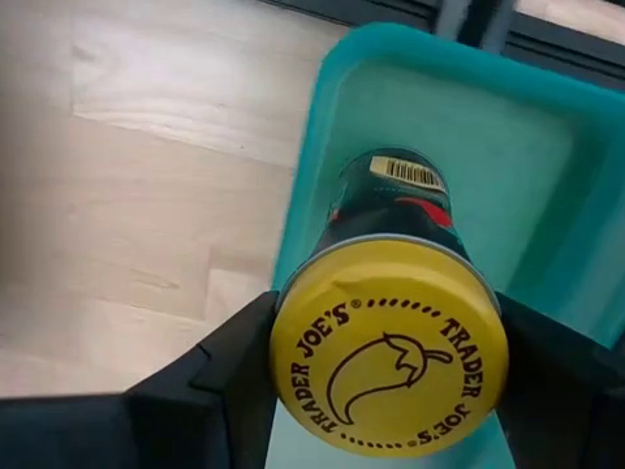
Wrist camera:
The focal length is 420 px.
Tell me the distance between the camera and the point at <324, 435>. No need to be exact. 0.09 metres
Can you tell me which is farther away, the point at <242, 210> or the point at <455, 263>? the point at <242, 210>
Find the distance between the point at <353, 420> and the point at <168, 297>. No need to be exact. 0.16 metres
